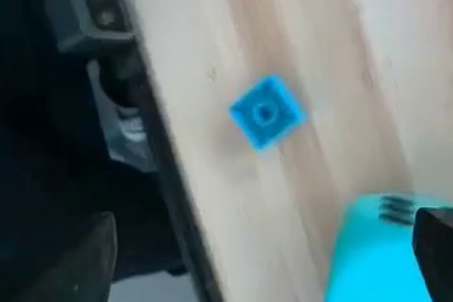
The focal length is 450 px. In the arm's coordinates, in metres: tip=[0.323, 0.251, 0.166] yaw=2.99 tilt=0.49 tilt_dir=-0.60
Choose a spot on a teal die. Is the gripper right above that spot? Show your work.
Teal die: at (404, 287)
Spot straight below the gripper: (379, 150)
Offset right in the picture ≈ 0.024 m
Offset up in the picture ≈ -0.046 m
Picture right, in the arm's axes = (cos(yaw), sin(yaw)) = (cos(2.99), sin(2.99)) = (-0.989, 0.151)
Picture up, in the arm's axes = (-sin(yaw), cos(yaw)) = (-0.151, -0.989)
Move = offset right * picture right + offset up * picture up = 0.024 * (-0.989, 0.151) + (-0.046) * (-0.151, -0.989) = (-0.017, 0.049) m
Goal = tip + move = (0.323, 0.251) + (-0.017, 0.049) = (0.306, 0.300) m
Length of the move = sqrt((-0.017)^2 + 0.049^2) = 0.052 m
Lined up (within 0.02 m)? 0.052 >= 0.02, so no
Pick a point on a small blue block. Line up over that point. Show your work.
Small blue block: at (266, 112)
Spot straight below the gripper: (379, 150)
Offset right in the picture ≈ -0.061 m
Offset up in the picture ≈ 0.022 m
Picture right, in the arm's axes = (cos(yaw), sin(yaw)) = (cos(2.99), sin(2.99)) = (-0.989, 0.151)
Picture up, in the arm's axes = (-sin(yaw), cos(yaw)) = (-0.151, -0.989)
Move = offset right * picture right + offset up * picture up = -0.061 * (-0.989, 0.151) + 0.022 * (-0.151, -0.989) = (0.057, -0.031) m
Goal = tip + move = (0.323, 0.251) + (0.057, -0.031) = (0.380, 0.220) m
Length of the move = sqrt(0.057^2 + (-0.031)^2) = 0.065 m
Lined up before moving (within 0.02 m)? 0.065 >= 0.02, so no
